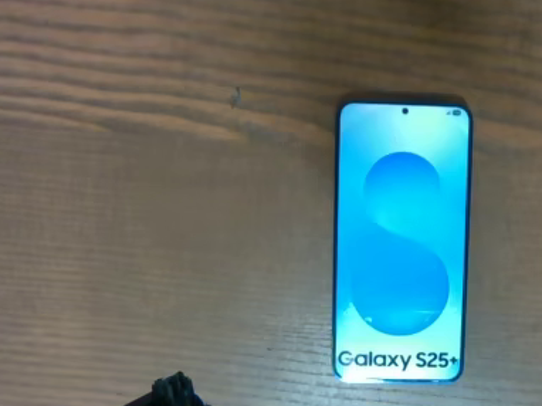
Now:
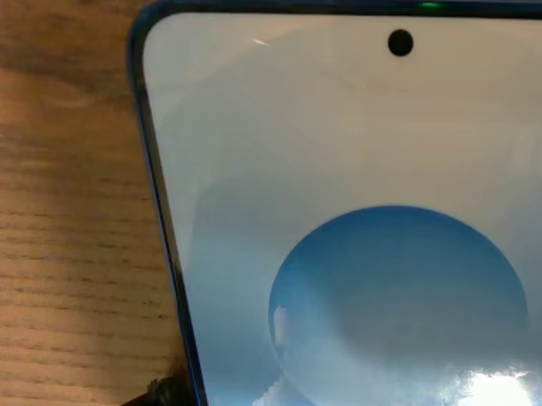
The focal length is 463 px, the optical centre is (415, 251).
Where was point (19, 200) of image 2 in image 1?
[287, 156]
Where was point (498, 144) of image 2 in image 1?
[429, 135]
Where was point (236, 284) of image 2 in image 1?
[355, 176]
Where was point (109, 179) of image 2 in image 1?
[317, 149]
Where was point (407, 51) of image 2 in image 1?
[407, 113]
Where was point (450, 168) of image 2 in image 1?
[417, 141]
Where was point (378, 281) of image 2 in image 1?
[397, 175]
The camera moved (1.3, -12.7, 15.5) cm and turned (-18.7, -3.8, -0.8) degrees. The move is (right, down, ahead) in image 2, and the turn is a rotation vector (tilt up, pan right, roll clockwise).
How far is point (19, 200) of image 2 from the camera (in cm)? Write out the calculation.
Same point in image 1: (287, 156)
Lens distortion: too large to triangulate
Estimated depth: about 7.8 cm
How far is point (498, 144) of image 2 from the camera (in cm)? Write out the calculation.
Same point in image 1: (429, 135)
Lens distortion: small
Corrected for the turn = (429, 135) rotated by (18.7, 3.8, 0.8) degrees = (468, -48)
Shift in y = -48 - 144 = -192 px
Pixels from centre = -48 - 251 = -299 px
Depth = (focal length * move down - pixels from centre * move ahead) / shift = (463 * (-12.7) - (-299) * 15.5) / (-192) = (-5880.1 - (-4634.5)) / (-192) = -1245.6 / (-192) = 6.5 cm
